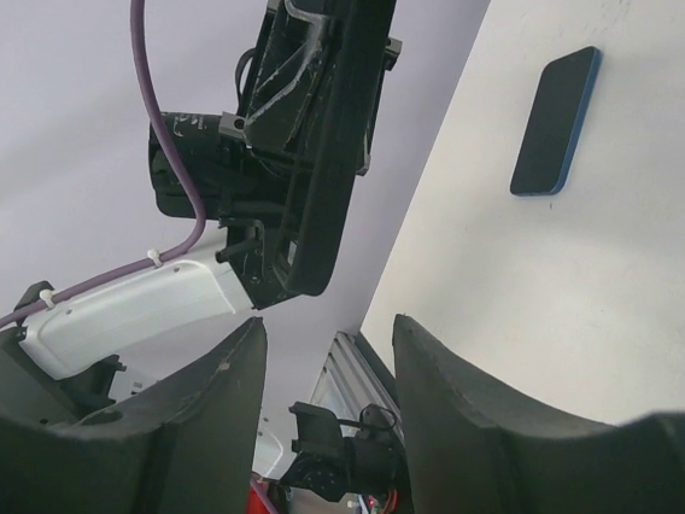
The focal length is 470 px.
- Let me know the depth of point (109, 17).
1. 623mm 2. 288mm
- 1.
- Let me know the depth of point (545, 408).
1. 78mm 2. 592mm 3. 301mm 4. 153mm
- 1.
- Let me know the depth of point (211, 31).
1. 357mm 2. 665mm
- 2.
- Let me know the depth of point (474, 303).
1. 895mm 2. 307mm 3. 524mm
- 3.
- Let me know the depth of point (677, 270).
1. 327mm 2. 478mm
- 1.
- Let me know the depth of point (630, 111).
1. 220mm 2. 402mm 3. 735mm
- 2.
